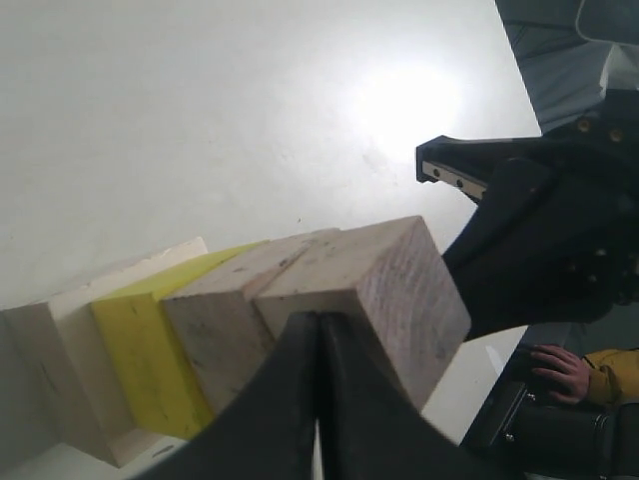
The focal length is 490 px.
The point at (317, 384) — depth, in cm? roughly 10.0 centimetres
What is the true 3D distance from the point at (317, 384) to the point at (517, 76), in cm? roughly 82.3 centimetres
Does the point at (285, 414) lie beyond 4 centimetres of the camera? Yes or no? yes
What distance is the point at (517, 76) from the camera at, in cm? roughly 80.8 centimetres
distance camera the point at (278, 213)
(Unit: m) roughly 0.405 metres
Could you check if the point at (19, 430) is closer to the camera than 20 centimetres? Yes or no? no
